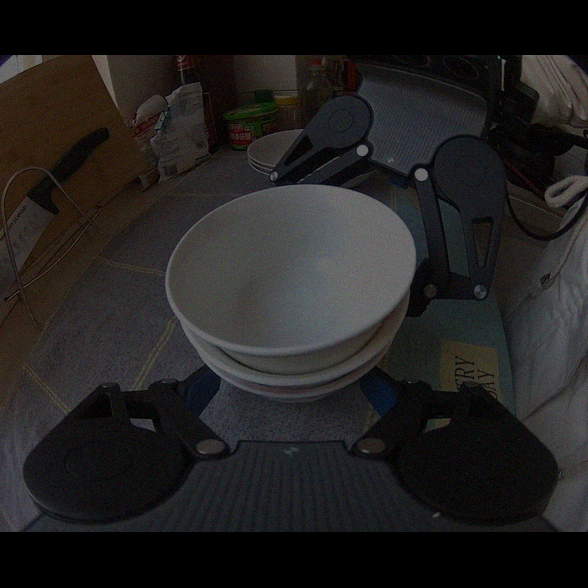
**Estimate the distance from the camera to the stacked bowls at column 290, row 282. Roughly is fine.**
The camera is 0.15 m from the stacked bowls at column 290, row 282.

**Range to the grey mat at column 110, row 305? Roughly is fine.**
The grey mat at column 110, row 305 sits about 0.21 m away.

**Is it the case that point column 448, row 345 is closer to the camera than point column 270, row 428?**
No

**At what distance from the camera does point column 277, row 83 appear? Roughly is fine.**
Looks like 0.44 m.

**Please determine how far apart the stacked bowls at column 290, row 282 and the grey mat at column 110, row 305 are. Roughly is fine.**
Close to 0.17 m.

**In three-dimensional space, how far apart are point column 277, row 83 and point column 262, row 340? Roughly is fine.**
Roughly 0.57 m.

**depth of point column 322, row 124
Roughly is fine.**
It's 0.15 m away.

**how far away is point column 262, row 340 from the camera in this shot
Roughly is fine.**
Maybe 0.13 m.

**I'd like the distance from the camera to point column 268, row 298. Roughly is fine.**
Roughly 0.14 m.

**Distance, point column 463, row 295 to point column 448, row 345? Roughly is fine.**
Around 0.07 m, point to point.

